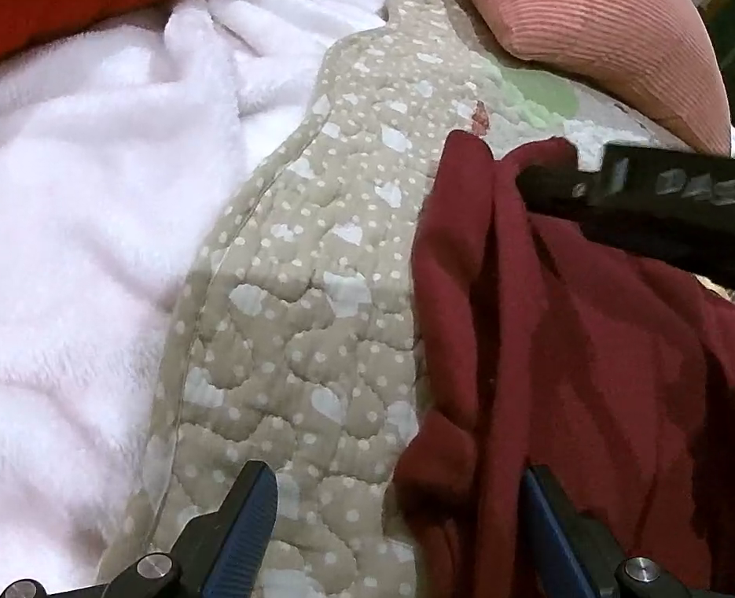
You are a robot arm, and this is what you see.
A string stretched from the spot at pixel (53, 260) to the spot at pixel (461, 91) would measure 0.235 meters.
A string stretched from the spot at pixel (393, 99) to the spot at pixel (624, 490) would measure 0.207 meters.
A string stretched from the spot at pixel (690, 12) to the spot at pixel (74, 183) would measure 0.556 meters.
